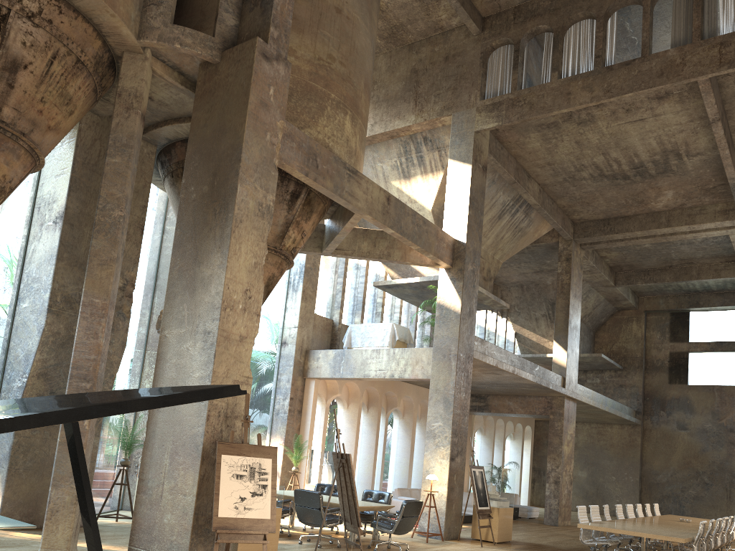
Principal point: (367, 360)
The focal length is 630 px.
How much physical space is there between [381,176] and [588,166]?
5.30m

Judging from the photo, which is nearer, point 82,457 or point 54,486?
point 82,457

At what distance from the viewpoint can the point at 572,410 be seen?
772 inches

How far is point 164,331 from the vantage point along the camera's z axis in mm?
7787

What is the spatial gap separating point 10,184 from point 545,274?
1927cm

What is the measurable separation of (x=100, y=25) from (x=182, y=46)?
95cm

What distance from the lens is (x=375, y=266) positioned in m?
57.6

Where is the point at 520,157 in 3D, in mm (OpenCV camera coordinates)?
(3876, -5168, 16028)

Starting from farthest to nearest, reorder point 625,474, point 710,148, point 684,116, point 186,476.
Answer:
1. point 625,474
2. point 710,148
3. point 684,116
4. point 186,476

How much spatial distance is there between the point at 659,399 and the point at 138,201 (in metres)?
23.0

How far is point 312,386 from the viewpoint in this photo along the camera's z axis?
16.0m

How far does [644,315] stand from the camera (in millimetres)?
26974

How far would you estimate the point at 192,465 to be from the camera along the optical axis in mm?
7057

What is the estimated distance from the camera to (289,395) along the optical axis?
51.6 ft

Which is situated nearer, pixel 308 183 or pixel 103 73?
pixel 103 73

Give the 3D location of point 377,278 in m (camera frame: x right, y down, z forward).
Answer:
(0.29, -2.48, 19.09)

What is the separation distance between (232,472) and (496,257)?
1421 cm

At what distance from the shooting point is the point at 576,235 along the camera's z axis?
19.8 metres

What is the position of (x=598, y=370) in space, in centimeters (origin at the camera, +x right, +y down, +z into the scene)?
(1013, 43, 2770)

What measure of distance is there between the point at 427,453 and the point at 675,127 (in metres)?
9.10

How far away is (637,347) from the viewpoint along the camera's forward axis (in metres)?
26.9

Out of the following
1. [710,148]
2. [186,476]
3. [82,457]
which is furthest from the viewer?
[710,148]

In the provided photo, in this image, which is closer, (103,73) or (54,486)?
(54,486)
